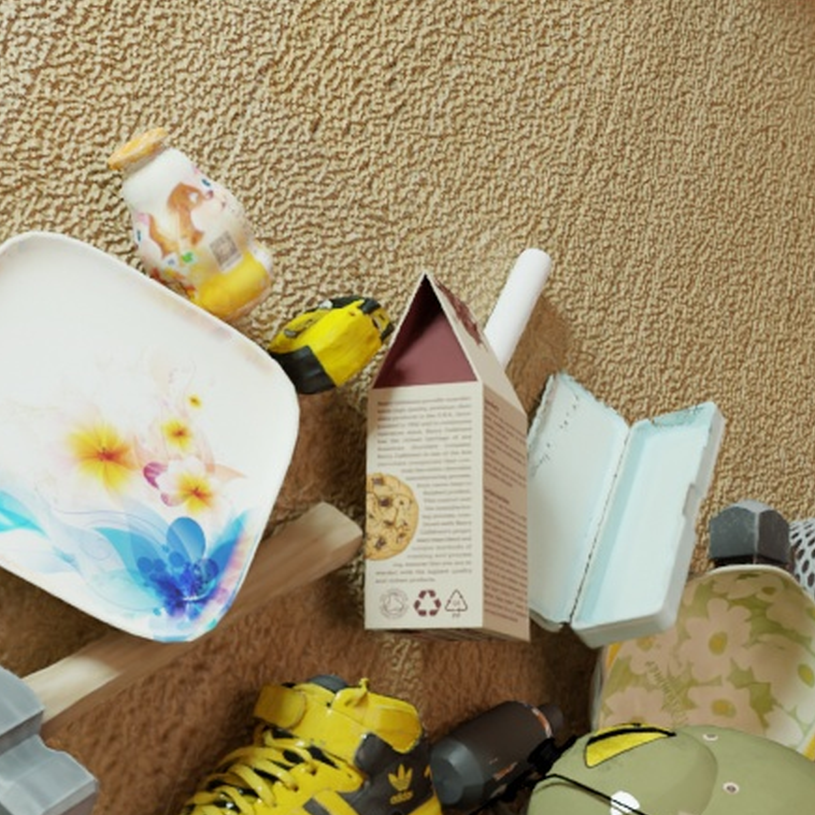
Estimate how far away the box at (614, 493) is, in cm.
109.9
